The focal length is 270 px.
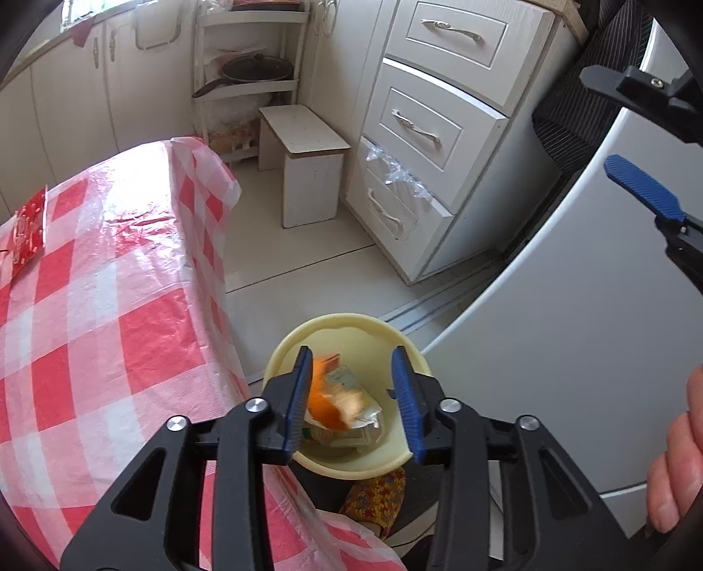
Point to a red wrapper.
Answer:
(29, 229)

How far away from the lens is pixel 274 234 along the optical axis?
775 millimetres

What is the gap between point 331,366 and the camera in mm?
443

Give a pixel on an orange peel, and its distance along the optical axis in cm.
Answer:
(327, 402), 41.2 cm

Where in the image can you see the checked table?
(88, 316)

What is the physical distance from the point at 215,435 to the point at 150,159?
1.047 ft

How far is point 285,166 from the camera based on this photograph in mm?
626

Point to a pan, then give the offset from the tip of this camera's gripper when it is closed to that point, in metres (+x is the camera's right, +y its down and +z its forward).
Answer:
[255, 70], offset (-0.340, -0.814, 0.574)

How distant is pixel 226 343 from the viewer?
0.351 meters

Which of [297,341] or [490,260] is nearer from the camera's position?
[297,341]

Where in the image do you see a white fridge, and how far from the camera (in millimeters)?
(571, 330), 225 millimeters

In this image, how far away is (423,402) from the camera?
0.080 m

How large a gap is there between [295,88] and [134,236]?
92.9cm

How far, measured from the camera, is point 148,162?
0.225 m

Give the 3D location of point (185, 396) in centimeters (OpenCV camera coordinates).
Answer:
(-8.9, 6.0, 11.9)

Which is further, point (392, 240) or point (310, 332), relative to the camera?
point (392, 240)

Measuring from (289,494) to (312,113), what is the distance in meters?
0.965

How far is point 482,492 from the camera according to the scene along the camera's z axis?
0.042 meters

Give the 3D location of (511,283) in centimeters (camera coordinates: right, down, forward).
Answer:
(19.2, -0.3, 28.1)

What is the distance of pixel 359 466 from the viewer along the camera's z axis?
0.296 meters

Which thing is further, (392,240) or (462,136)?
(392,240)

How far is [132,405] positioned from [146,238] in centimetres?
13.1

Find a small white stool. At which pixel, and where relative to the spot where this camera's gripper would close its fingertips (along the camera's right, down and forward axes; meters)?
[308,176], offset (-0.111, -0.331, 0.553)
